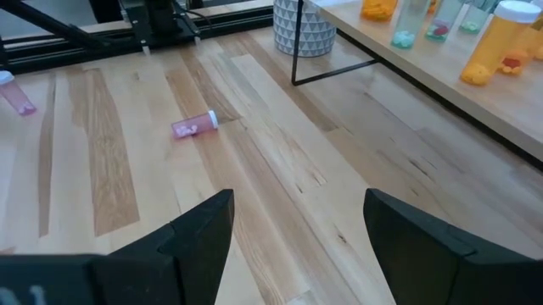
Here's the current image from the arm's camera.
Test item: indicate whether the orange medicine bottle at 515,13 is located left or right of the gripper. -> My answer: right.
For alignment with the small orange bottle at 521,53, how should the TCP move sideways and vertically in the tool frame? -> Adjust 20.6 cm right and 5.4 cm up.
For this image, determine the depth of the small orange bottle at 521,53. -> 24.1 cm from the camera.
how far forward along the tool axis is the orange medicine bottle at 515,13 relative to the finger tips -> About 12.5 cm along the axis.
